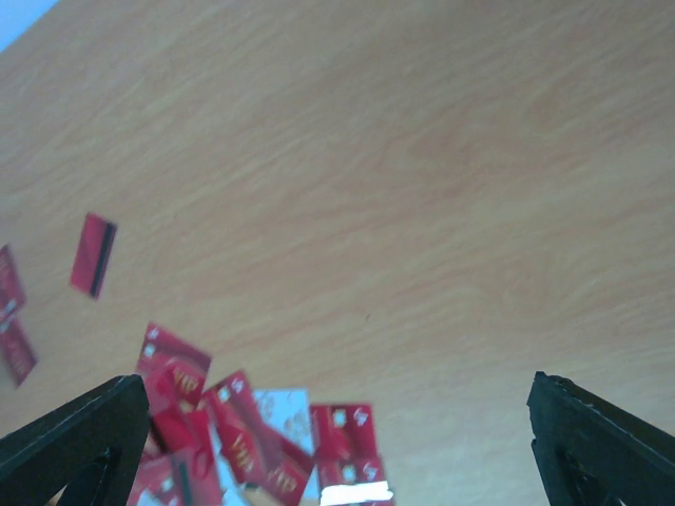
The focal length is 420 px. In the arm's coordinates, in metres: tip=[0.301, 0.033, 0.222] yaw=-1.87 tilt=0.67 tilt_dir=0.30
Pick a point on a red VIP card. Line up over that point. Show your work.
Red VIP card: at (97, 236)
Going straight down, the gripper lands at: (464, 323)
Gap right in the picture ≈ -0.378 m
Gap up in the picture ≈ 0.079 m
Picture right, in the arm's axes = (cos(yaw), sin(yaw)) = (cos(-1.87), sin(-1.87)) = (-0.295, -0.956)
Picture up, in the arm's axes = (-sin(yaw), cos(yaw)) = (0.956, -0.295)
Move = gap right * picture right + gap up * picture up = -0.378 * (-0.295, -0.956) + 0.079 * (0.956, -0.295) = (0.187, 0.338) m
Target = tip + move = (0.301, 0.033) + (0.187, 0.338) = (0.488, 0.371) m
Distance to move = sqrt(0.187^2 + 0.338^2) = 0.386 m
Lined up before the move (within 0.02 m)? 0.386 >= 0.02, so no
